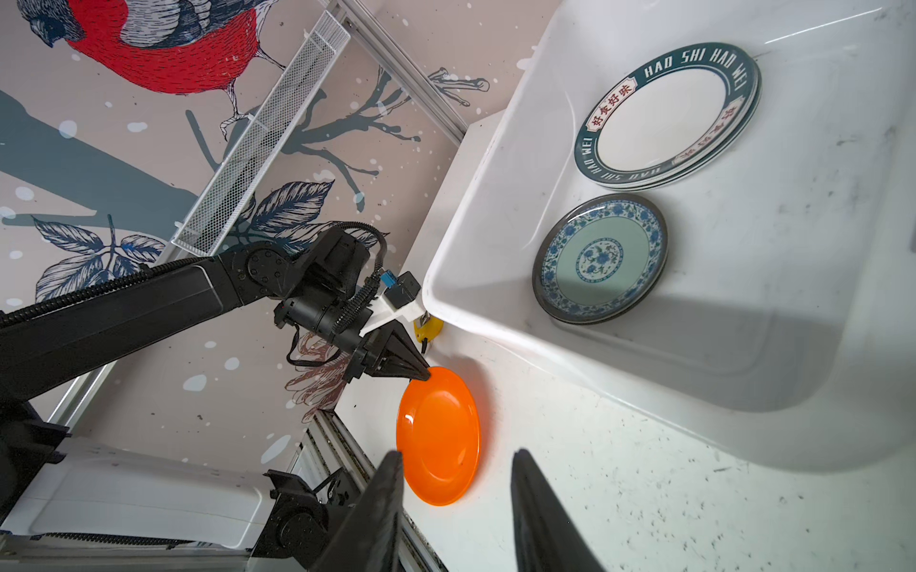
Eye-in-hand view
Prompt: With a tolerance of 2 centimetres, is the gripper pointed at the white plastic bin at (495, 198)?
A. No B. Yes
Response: A

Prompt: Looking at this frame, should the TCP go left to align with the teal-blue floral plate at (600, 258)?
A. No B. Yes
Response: A

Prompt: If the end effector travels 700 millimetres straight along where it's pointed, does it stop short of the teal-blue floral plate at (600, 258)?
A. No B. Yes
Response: A

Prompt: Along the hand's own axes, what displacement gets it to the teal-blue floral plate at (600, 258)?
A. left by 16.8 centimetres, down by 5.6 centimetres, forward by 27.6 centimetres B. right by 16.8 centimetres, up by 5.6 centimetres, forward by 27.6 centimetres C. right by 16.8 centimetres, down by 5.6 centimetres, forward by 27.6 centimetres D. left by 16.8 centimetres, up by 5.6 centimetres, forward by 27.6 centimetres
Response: C

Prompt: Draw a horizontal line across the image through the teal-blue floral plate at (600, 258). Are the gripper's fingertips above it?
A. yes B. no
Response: B

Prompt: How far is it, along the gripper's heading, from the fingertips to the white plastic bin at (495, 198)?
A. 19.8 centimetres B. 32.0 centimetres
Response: B

